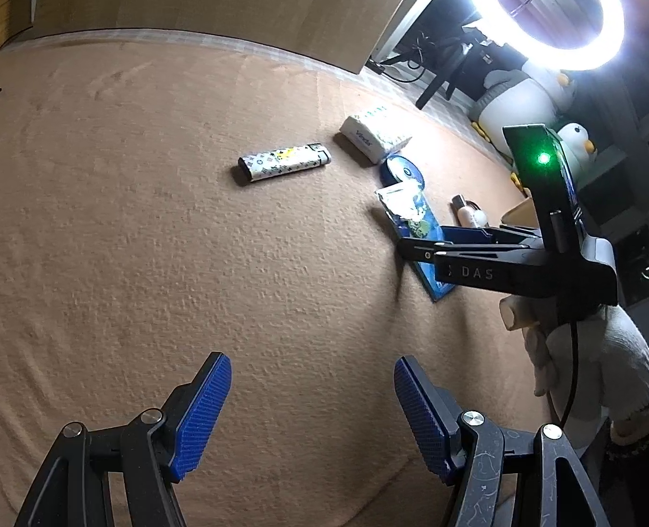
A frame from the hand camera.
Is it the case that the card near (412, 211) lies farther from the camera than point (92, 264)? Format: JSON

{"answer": true}

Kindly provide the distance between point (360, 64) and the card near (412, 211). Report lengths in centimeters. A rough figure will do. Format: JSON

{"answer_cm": 32}

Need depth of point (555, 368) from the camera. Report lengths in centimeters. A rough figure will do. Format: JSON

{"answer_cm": 15}

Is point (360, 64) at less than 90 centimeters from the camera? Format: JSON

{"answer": true}

